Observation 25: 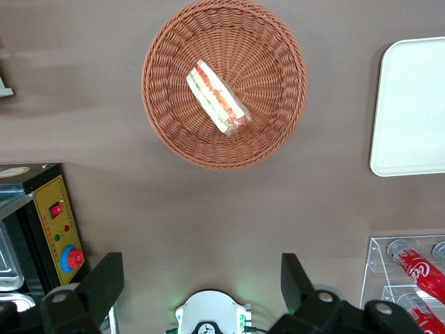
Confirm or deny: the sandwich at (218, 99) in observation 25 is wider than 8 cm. No
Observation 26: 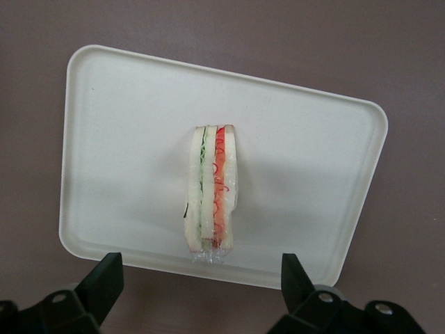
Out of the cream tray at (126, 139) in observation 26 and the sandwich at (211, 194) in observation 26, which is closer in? The sandwich
